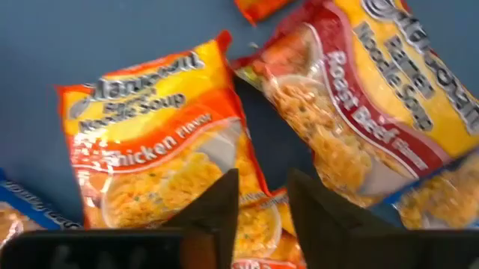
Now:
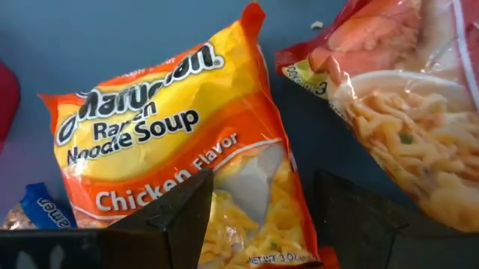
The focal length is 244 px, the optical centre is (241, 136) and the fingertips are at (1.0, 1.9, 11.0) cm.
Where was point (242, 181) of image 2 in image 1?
[215, 145]
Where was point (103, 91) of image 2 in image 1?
[109, 80]
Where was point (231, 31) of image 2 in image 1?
[209, 46]
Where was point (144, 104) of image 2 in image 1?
[144, 89]
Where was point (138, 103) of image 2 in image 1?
[139, 89]
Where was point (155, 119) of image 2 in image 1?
[154, 98]
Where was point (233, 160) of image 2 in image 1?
[207, 130]
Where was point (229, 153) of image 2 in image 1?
[204, 125]
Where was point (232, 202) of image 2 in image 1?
[208, 161]
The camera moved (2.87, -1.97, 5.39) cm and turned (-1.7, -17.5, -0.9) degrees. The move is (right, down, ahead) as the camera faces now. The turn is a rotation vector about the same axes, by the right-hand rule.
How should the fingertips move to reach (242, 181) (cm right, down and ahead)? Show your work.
Match in image 1: (215, 145)
Lens distortion: small
Without the rotation = (215, 145) rotated by (1.7, 17.5, 0.9) degrees = (290, 138)
Disparity in x = 290 - 242 = 48 px
Pixels from centre = 290 - 241 = 49 px
Depth = (focal length * move right - pixels from centre * move ahead) / disparity = (244 * 2.87 - 49 * 5.39) / 48 = (700.28 - 264.11) / 48 = 436.17 / 48 = 9.1 cm
Right of the camera = (x - centre x) * depth / focal length = (242 - 241) * 9.1 / 244 = 0.0 cm
Down from the camera = (y - centre y) * depth / focal length = (181 - 136) * 9.1 / 244 = 1.7 cm
From the fingertips = (right, down, depth) - fingertips = (0.0, 1.7, 9.1) - (1.0, 1.9, 11.0) = (-1.0, -0.2, -1.9) cm
Between the fingers? yes
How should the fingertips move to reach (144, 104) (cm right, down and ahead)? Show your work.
Match in image 1: (144, 89)
Lens distortion: small
Without the rotation = (144, 89) rotated by (1.7, 17.5, 0.9) degrees = (224, 84)
Disparity in x = 224 - 144 = 80 px
Pixels from centre = 224 - 241 = -17 px
Depth = (focal length * move right - pixels from centre * move ahead) / disparity = (244 * 2.87 - (-17) * 5.39) / 80 = (700.28 - (-91.63)) / 80 = 791.91 / 80 = 9.9 cm
Right of the camera = (x - centre x) * depth / focal length = (144 - 241) * 9.9 / 244 = -3.9 cm
Down from the camera = (y - centre y) * depth / focal length = (104 - 136) * 9.9 / 244 = -1.3 cm
From the fingertips = (right, down, depth) - fingertips = (-3.9, -1.3, 9.9) - (1.0, 1.9, 11.0) = (-4.9, -3.2, -1.1) cm
Between the fingers? no
